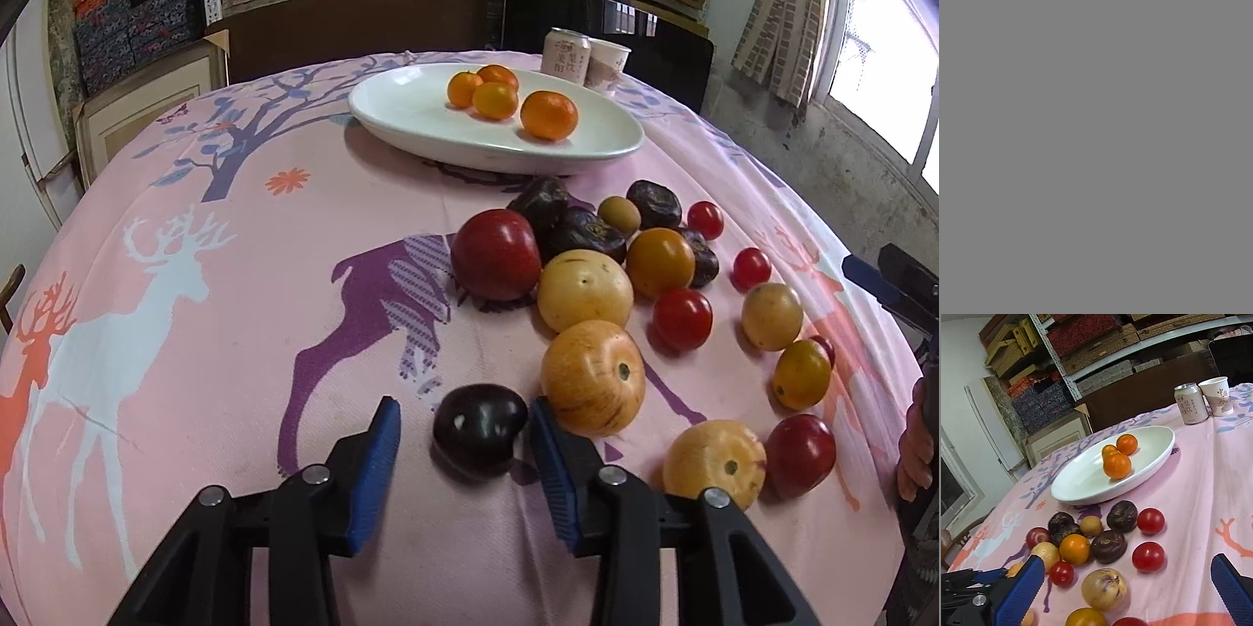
### Which is more close to camera, the surface at [1196, 615] or the surface at [1002, 554]?
The surface at [1196, 615]

### How far off is the paper cup at [1219, 401] from whoever took this picture?
38.5 cm

### How far does the drink can at [1190, 404] lie from the point of view of this shot?
41.3 cm

### From the drink can at [1190, 404], how far is the paper cup at [1219, 401]?
6.6 cm

### Looking at this photo, would you say the surface at [1053, 438] is nearer to the camera than the surface at [1093, 542]? Write 1 for yes and 0 for no.
0

